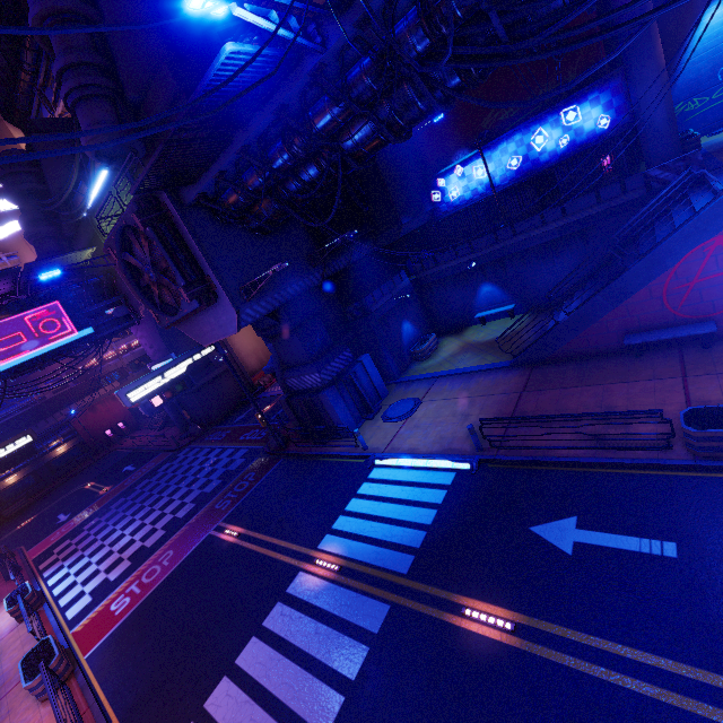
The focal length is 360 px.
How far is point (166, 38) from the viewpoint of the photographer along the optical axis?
61.5ft

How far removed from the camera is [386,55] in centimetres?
801

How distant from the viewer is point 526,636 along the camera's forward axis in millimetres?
7344

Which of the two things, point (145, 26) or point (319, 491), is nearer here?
point (145, 26)

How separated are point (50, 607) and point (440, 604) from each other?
19.4 meters

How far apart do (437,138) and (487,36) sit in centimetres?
2014

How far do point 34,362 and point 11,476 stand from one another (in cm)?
2440

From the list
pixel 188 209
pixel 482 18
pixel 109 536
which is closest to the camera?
pixel 482 18

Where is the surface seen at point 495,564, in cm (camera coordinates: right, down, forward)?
(334, 505, 901)

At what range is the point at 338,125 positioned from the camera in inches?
403

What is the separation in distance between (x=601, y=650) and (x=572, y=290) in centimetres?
1766

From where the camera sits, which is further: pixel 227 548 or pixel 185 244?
pixel 227 548

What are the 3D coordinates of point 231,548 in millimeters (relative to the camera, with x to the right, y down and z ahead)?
(-5307, 7604, 14703)

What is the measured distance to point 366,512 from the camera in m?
12.9

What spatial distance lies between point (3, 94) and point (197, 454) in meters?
60.4

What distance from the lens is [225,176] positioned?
12719mm

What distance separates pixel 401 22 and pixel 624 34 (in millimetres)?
19416

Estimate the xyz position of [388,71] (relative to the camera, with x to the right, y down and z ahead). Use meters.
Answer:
(0.64, -6.98, 8.70)

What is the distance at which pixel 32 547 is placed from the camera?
25844mm

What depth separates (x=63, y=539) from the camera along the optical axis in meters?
24.4

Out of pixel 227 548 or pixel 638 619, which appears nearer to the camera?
pixel 638 619

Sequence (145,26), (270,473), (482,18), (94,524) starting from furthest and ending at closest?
(94,524), (270,473), (482,18), (145,26)

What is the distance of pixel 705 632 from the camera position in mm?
6215
